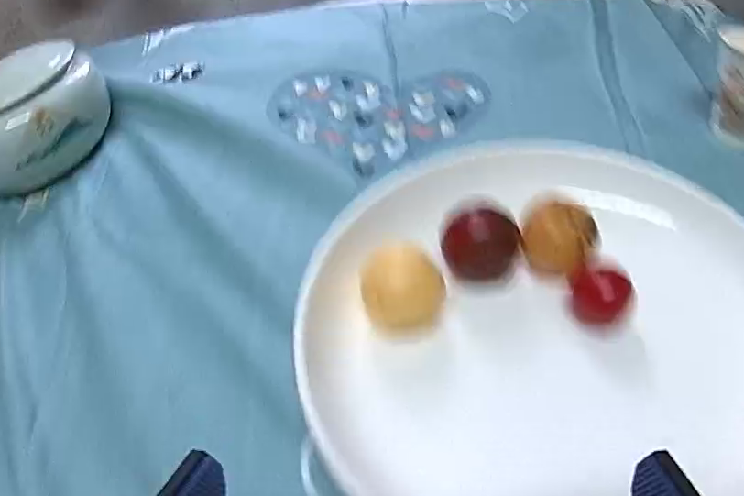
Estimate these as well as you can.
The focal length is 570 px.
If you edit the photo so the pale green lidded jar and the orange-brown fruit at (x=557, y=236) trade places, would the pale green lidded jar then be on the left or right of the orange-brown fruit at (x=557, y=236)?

Right

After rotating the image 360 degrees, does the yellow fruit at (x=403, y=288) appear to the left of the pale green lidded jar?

No

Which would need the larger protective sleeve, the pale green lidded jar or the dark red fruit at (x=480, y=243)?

The pale green lidded jar

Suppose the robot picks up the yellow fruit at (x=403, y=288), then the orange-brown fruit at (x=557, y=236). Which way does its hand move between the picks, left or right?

Right

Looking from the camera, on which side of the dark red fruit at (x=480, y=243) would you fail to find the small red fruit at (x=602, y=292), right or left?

Left

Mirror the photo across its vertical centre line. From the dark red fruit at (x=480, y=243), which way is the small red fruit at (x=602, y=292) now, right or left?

Left

